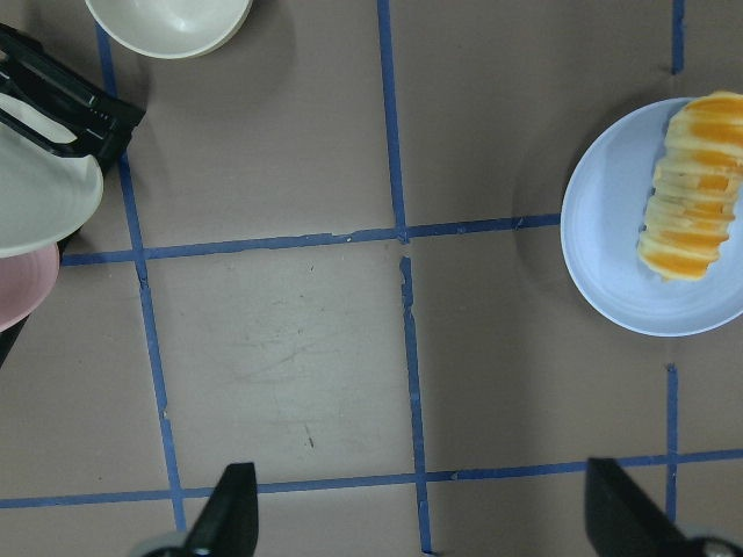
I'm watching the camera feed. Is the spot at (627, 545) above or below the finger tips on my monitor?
below

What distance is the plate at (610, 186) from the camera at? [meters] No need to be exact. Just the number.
0.47

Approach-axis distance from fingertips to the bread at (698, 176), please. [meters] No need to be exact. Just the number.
0.27

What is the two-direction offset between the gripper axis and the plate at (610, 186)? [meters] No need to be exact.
0.19 to the right / 0.10 up

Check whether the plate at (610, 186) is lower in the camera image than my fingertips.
no

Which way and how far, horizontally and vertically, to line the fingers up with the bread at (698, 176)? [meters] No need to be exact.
0.24 to the right / 0.11 up

